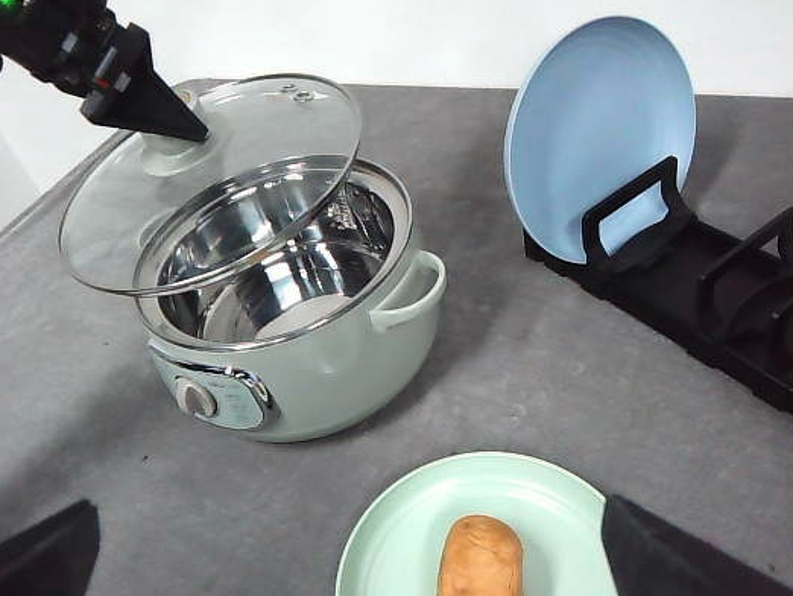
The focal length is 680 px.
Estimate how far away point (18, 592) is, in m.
0.10
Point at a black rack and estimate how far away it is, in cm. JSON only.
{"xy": [740, 304], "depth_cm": 53.0}
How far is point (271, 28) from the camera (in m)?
1.00
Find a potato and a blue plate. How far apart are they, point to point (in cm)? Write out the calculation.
Potato: pixel (480, 570), depth ~ 41.7 cm
Blue plate: pixel (605, 105), depth ~ 59.7 cm
Difference across the image ~ 37.4 cm
Depth difference = 59.7 - 41.7 = 18.0 cm
Straight-line distance = sqrt(difference across the image**2 + depth difference**2) = sqrt(37.4**2 + 18.0**2) = 41.5 cm
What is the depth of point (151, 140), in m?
0.60
